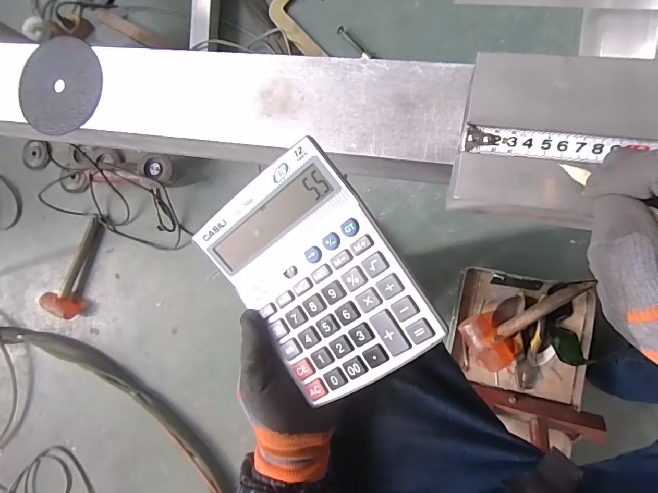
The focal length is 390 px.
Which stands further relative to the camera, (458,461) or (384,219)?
(384,219)

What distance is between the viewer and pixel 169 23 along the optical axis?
1104 millimetres

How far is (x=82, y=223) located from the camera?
1056 mm

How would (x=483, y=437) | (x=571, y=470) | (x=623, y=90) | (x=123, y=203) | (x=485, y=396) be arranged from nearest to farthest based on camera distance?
(x=623, y=90) → (x=571, y=470) → (x=483, y=437) → (x=485, y=396) → (x=123, y=203)

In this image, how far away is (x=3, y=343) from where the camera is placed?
1.094 m

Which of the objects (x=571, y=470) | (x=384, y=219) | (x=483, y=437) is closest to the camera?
(x=571, y=470)

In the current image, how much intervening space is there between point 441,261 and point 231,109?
2.033ft

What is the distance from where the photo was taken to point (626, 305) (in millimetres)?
184

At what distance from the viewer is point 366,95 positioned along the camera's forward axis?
1.303 ft

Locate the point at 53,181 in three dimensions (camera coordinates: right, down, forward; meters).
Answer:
(-0.796, -0.189, 1.122)

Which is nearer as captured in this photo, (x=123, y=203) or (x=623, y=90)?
(x=623, y=90)

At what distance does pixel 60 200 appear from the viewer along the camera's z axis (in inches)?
42.74

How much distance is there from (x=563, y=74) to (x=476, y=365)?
0.646 meters

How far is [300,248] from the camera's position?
0.332 m

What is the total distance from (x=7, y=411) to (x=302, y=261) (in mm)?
1216

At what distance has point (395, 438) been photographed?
388mm

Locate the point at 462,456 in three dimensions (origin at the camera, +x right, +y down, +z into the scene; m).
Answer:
(0.137, 0.215, 0.398)

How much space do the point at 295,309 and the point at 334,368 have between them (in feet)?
0.197

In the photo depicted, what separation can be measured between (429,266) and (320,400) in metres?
0.616

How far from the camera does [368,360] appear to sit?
0.319 meters

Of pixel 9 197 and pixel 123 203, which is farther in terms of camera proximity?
pixel 9 197

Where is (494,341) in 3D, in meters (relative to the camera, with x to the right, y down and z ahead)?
(0.307, 0.177, 0.722)

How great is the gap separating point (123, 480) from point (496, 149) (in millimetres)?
1193
